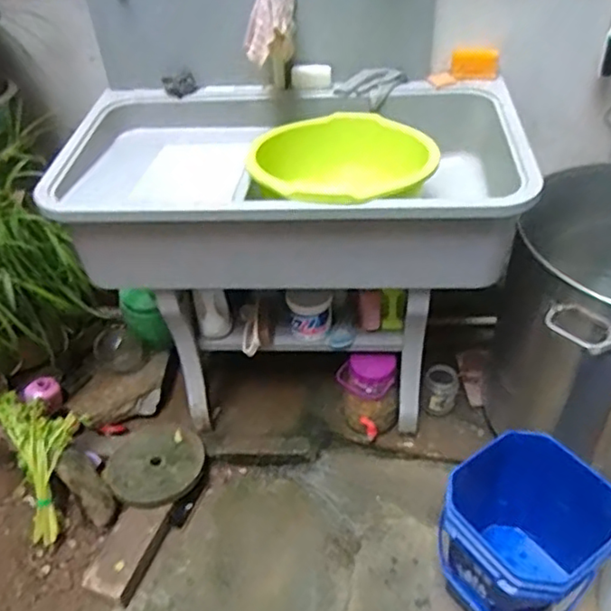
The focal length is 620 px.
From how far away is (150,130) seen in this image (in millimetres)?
1502

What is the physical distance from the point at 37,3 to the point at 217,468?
1.17 metres

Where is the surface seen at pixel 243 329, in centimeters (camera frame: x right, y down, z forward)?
(-15.6, 6.0, 156.4)

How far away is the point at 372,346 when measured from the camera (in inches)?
59.88

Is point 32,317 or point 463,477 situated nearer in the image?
point 463,477

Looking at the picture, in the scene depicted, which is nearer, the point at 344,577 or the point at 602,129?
the point at 344,577

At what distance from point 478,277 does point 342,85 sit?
0.57 metres

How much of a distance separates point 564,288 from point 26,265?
1159 millimetres

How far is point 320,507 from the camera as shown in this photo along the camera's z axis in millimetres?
1517

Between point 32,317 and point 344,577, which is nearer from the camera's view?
point 344,577

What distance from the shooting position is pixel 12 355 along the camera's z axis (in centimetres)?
156.7

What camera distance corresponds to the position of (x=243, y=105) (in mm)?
1503

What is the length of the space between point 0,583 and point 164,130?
1.14 metres

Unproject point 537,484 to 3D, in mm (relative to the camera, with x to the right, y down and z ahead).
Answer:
(486, 376, 1303)

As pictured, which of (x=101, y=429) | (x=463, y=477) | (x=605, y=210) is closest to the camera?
(x=463, y=477)

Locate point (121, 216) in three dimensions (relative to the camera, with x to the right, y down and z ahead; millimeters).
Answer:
(-344, -167, 1163)

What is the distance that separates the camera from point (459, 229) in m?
1.19

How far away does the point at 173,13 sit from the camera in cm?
141.4

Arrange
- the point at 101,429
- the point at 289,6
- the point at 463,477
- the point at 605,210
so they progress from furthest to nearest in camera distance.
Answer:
the point at 101,429
the point at 605,210
the point at 289,6
the point at 463,477

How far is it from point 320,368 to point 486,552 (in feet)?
2.76

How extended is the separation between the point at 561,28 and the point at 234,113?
30.76 inches

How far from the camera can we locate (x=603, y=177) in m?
1.45

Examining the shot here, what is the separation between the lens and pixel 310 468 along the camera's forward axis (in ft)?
5.19
